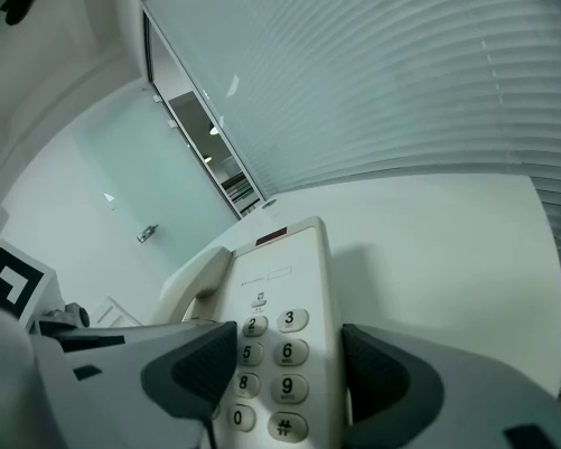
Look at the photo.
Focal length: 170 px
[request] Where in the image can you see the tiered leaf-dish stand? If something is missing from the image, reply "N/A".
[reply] N/A
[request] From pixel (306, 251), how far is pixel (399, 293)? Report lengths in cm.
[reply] That's roughly 9.8 cm.
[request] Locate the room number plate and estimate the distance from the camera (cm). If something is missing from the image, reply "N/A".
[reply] N/A
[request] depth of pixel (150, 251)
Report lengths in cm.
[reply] Depth: 132.0 cm.
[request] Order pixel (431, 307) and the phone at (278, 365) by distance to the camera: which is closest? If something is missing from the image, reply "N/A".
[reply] The phone at (278, 365) is nearer the lens.
